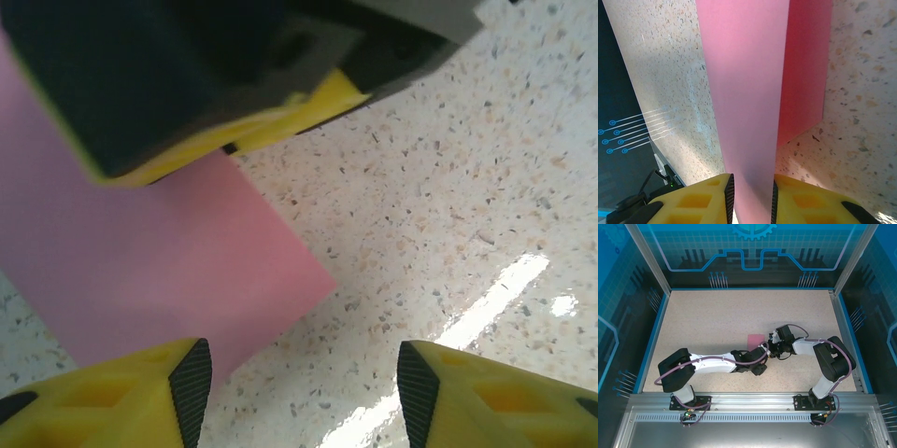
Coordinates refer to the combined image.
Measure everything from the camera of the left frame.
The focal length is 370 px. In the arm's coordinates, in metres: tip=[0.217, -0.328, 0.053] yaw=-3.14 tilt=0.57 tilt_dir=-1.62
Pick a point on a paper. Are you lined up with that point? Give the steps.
Paper: pixel (168, 270)
Spot straight below the gripper: (300, 326)
Offset right in the image ≈ -0.050 m
Offset up in the image ≈ 0.020 m
Image right, in the arm's axes = (cos(yaw), sin(yaw)) = (cos(-3.14), sin(-3.14)) = (-1.000, -0.002)
Image up, in the arm's axes = (-sin(yaw), cos(yaw)) = (0.002, -1.000)
Move = offset right * image right + offset up * image up = -0.050 * (-1.000, -0.002) + 0.020 * (0.002, -1.000) = (0.050, -0.020) m
Target = tip + move = (0.217, -0.328) + (0.050, -0.020) = (0.267, -0.348) m
Distance to move = sqrt(0.050^2 + (-0.020)^2) = 0.054 m
Lined up (within 0.02 m)? 0.054 >= 0.02, so no
